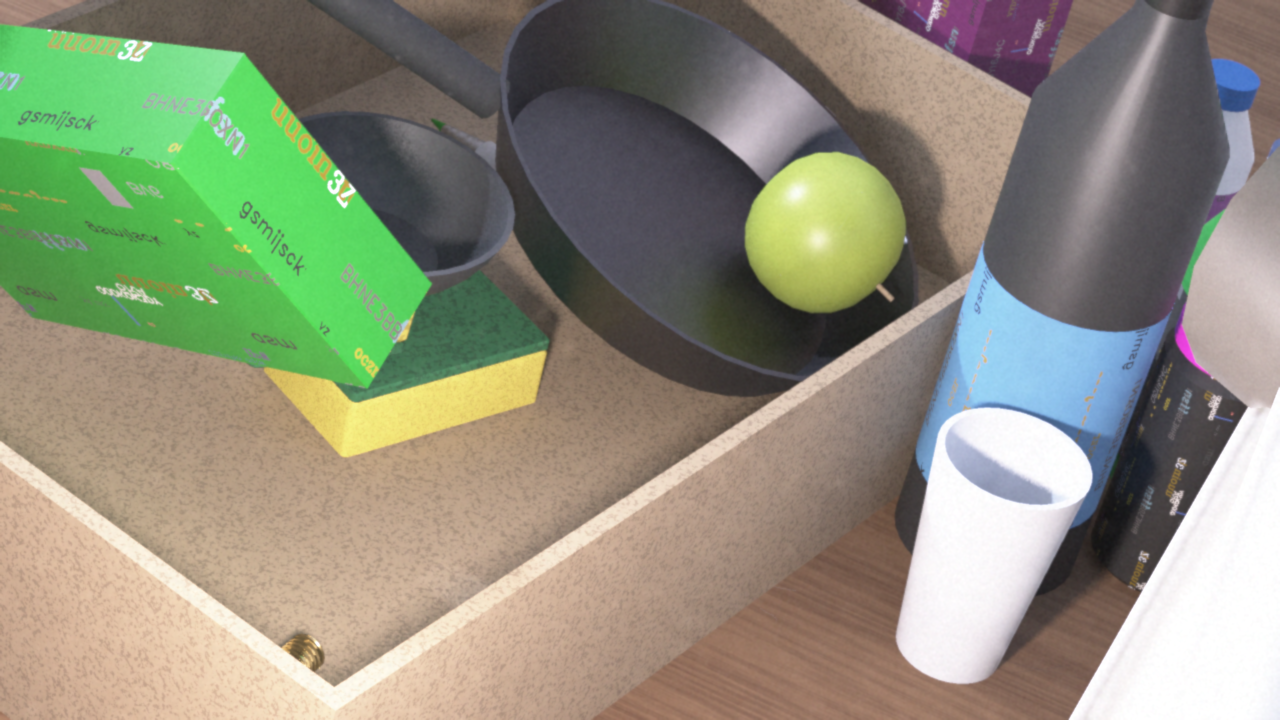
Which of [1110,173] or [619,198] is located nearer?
[1110,173]

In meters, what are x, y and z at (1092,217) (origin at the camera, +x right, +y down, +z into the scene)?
(0.191, -0.060, 1.281)

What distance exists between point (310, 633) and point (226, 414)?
0.484 feet

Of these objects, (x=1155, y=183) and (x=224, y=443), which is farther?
(x=224, y=443)

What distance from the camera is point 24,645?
3.892 feet

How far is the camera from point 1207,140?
1.276 metres

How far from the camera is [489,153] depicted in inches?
62.06

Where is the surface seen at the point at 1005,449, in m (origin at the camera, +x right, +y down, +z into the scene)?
(0.161, 0.039, 1.337)

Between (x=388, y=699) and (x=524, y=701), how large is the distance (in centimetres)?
11.3

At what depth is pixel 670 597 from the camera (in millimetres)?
1282

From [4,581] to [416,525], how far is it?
0.229 meters

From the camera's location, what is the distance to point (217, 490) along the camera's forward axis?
1345 millimetres

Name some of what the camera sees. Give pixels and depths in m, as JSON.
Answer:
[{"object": "box", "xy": [188, 210], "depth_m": 1.155}, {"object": "pan", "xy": [649, 179], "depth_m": 1.497}]

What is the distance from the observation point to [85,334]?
141.4cm

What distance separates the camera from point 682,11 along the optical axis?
1529 mm

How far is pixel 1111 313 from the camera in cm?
130.8

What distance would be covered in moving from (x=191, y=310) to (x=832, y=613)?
1.070ft

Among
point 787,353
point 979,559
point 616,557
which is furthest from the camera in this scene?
point 787,353
